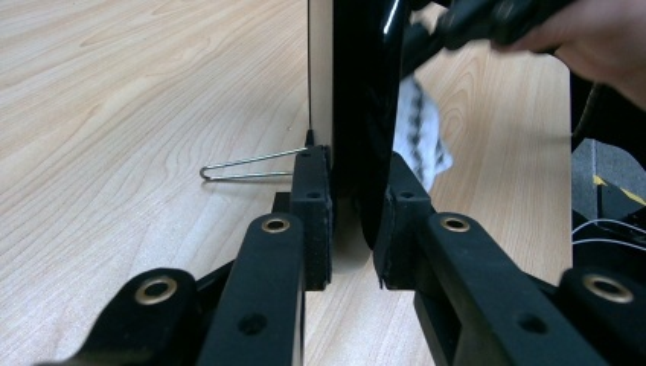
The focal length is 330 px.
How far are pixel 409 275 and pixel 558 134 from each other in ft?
1.119

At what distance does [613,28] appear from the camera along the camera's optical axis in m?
0.155

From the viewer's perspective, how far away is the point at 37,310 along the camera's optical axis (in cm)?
15.8

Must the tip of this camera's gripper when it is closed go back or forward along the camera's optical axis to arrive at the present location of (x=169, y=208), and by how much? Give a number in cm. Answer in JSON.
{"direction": "forward", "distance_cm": 9.4}

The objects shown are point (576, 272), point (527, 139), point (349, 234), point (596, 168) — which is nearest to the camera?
point (576, 272)

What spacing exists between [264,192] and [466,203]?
15.5 cm

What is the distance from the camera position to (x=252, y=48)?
0.313 metres

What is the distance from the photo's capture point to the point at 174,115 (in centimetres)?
24.6

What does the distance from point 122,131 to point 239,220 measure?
106 mm

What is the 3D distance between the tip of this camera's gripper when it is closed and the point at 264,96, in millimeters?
191

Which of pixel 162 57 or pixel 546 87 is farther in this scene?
pixel 546 87

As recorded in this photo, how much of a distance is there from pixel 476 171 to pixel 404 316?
0.485 ft

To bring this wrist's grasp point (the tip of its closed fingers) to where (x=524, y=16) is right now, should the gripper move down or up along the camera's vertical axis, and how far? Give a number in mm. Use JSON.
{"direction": "up", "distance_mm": 65}

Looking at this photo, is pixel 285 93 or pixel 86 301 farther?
pixel 285 93

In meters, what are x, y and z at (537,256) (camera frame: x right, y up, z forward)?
(0.157, -0.054, 0.240)

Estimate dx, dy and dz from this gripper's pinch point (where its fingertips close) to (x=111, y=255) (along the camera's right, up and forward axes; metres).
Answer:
(-0.120, -0.044, 0.071)

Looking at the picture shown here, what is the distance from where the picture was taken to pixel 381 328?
18.7cm

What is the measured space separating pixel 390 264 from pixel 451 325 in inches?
0.88

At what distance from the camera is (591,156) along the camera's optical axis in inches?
56.09

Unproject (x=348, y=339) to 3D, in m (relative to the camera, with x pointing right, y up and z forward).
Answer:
(0.014, -0.085, 0.180)

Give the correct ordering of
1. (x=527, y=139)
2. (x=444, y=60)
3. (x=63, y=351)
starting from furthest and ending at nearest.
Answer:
(x=444, y=60) > (x=527, y=139) > (x=63, y=351)

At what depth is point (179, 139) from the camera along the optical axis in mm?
233

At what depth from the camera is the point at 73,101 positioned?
234 millimetres

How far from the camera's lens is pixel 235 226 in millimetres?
204

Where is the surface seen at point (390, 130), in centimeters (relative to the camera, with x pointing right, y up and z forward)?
(1.6, 1.3, 7.9)

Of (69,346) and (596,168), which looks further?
(596,168)

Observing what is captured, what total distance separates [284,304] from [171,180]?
18.4 cm
